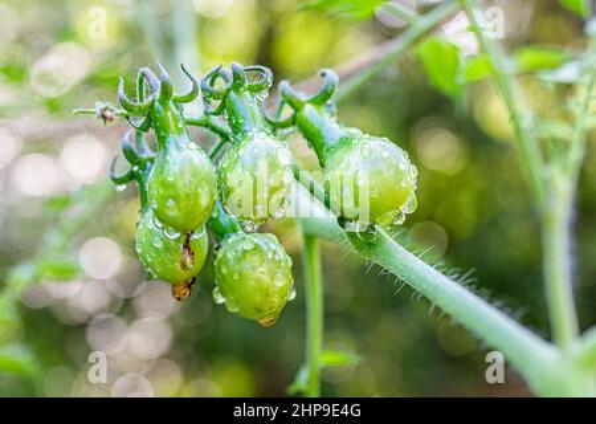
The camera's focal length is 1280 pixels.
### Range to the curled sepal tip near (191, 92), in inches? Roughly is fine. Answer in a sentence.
The estimated depth of the curled sepal tip near (191, 92) from the camera is 13 in.

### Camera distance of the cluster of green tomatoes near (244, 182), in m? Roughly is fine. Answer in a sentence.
The z-distance from the camera to the cluster of green tomatoes near (244, 182) is 0.31 m.

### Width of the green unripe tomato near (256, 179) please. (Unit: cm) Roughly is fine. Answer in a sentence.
Edge to edge, the green unripe tomato near (256, 179) spans 2 cm.

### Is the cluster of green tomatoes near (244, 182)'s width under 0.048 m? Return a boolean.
false

